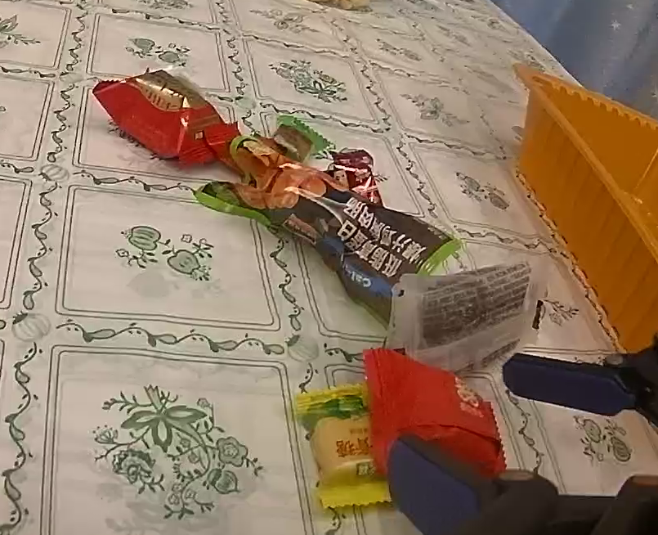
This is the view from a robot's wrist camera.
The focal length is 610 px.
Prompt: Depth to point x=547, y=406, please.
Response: Approximately 26.5 centimeters.

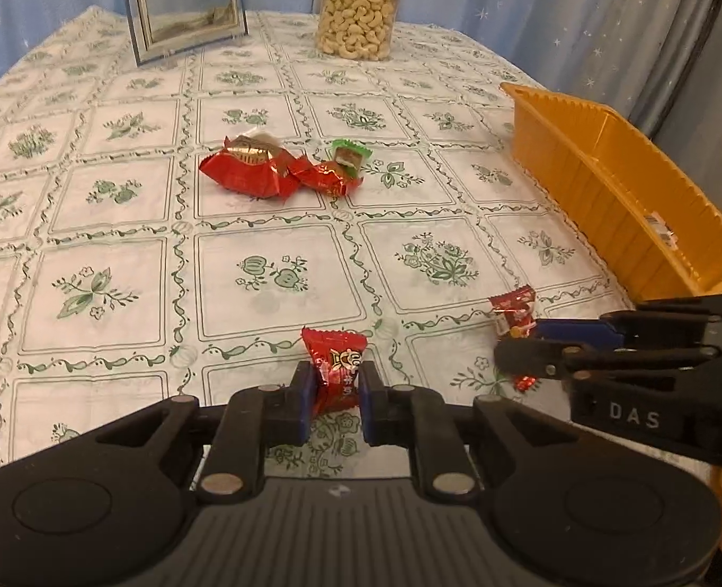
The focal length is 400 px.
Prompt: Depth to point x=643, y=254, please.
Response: Approximately 22.9 centimeters.

